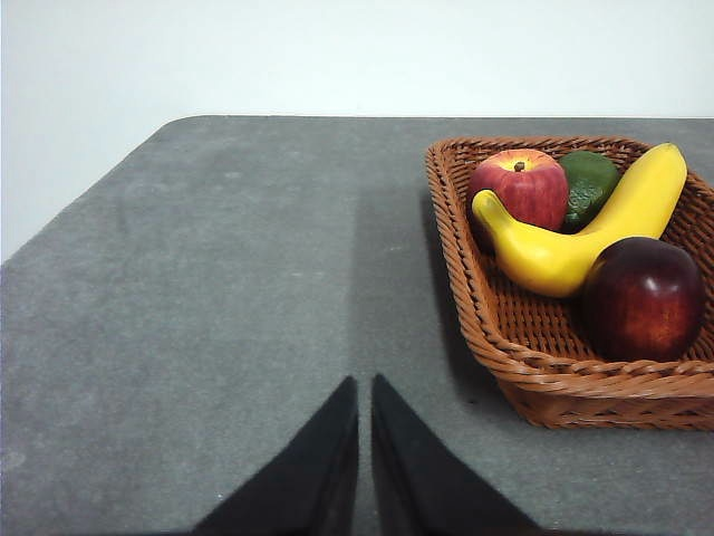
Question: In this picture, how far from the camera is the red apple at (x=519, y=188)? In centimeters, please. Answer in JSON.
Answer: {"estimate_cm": 33.3}

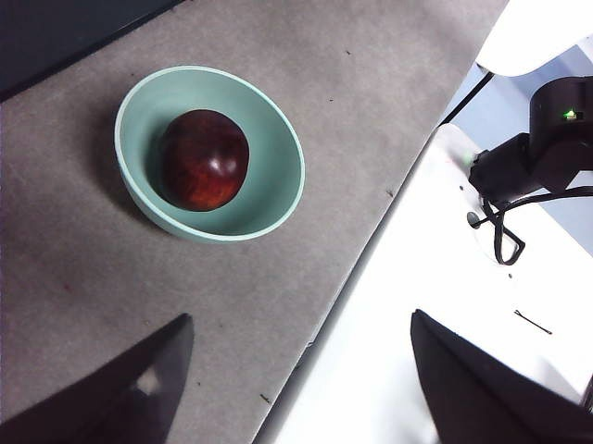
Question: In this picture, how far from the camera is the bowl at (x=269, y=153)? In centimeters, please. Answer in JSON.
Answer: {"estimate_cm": 31.2}

